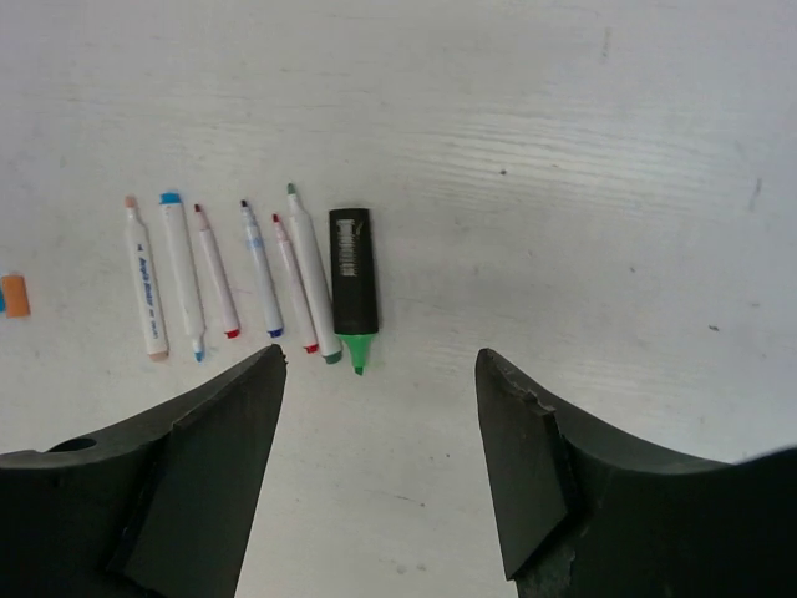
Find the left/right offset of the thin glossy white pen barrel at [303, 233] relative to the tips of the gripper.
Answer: For the thin glossy white pen barrel at [303, 233]: 52 mm to the left.
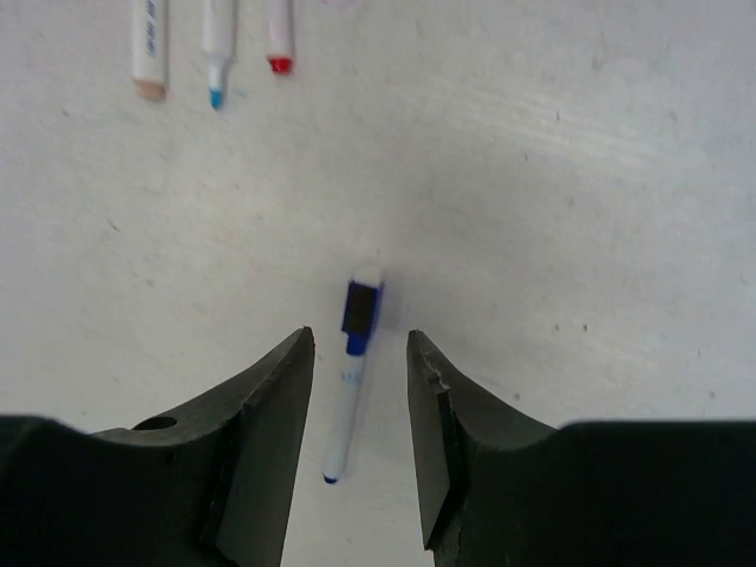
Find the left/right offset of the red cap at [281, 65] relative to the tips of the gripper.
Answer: For the red cap at [281, 65]: 33 mm to the left.
